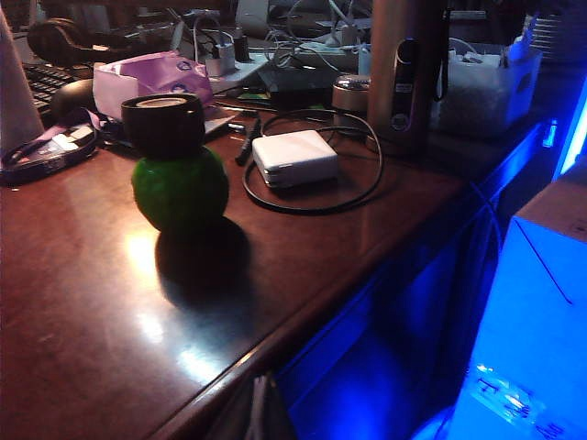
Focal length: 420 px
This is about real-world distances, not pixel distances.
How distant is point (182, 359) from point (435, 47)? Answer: Approximately 39.4 cm.
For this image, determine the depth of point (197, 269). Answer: Approximately 32.7 cm.
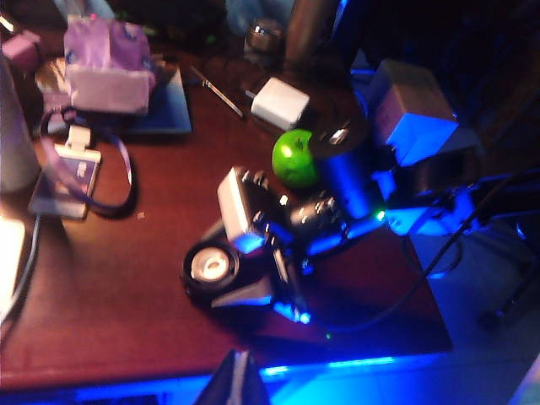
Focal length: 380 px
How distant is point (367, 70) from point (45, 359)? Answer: Approximately 216.2 cm.
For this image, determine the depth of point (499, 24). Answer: Approximately 176.4 cm.
